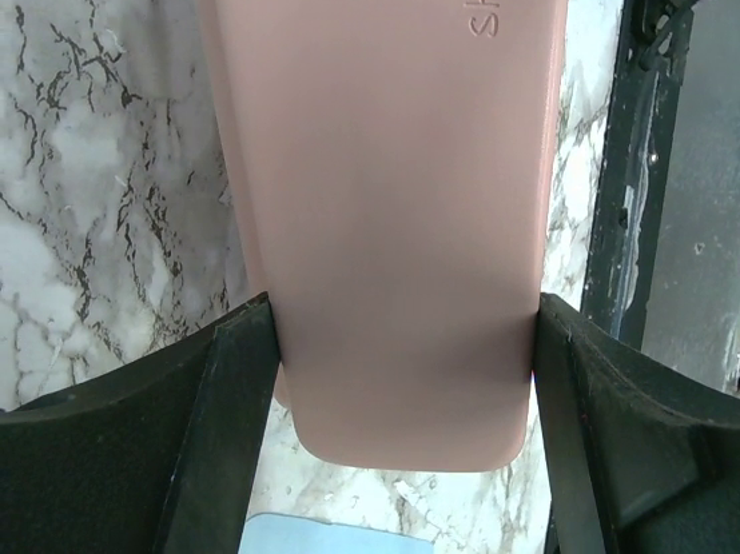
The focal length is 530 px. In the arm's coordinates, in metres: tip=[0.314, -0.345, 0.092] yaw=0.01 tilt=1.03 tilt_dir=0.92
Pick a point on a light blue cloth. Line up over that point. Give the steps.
Light blue cloth: at (269, 533)
Where the gripper would land: (406, 305)
Offset right in the image ~ -0.006 m
Offset up in the image ~ -0.109 m
Image right, in the arm's axes = (cos(yaw), sin(yaw)) = (cos(0.01), sin(0.01)) = (1.000, 0.010)
Image up, in the arm's axes = (-sin(yaw), cos(yaw)) = (-0.010, 1.000)
Move = offset right * image right + offset up * image up = -0.006 * (1.000, 0.010) + (-0.109) * (-0.010, 1.000) = (-0.005, -0.109) m
New position = tip + move = (0.314, -0.345) + (-0.005, -0.109) = (0.309, -0.454) m
Distance to move = sqrt((-0.005)**2 + (-0.109)**2) = 0.109 m
Lined up before the move (within 0.02 m)? 0.109 >= 0.02, so no
